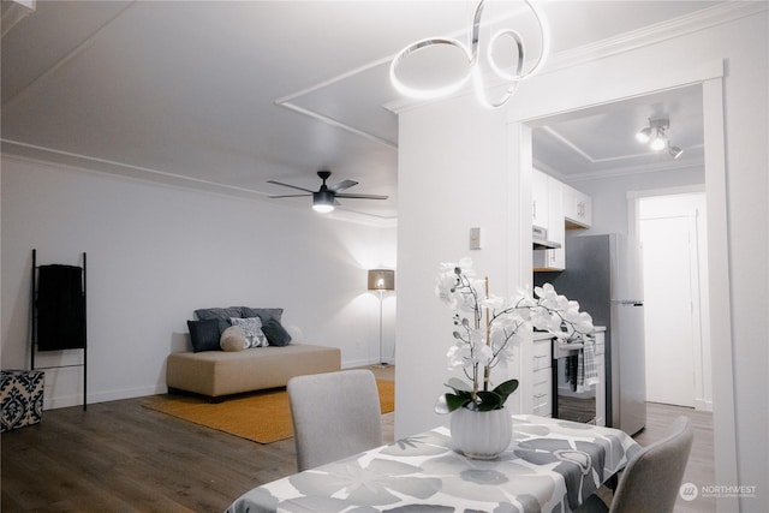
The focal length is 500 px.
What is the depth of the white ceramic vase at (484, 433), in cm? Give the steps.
Opposite edges: (450, 433), (512, 433)
True span ≈ 17.1 cm
Apparent span = 512 - 450 = 62 px
Depth = focal length · true span / apparent span = 500 · 17.1 / 62 = 137.9 cm
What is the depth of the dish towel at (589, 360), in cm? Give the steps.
Opposite edges: (587, 336), (587, 389)
True span ≈ 39.9 cm
Apparent span = 389 - 336 = 53 px
Depth = focal length · true span / apparent span = 500 · 39.9 / 53 = 376.4 cm
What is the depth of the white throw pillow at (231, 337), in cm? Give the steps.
Opposite edges: (220, 340), (246, 340)
True span ≈ 30.8 cm
Apparent span = 246 - 220 = 26 px
Depth = focal length · true span / apparent span = 500 · 30.8 / 26 = 592.3 cm
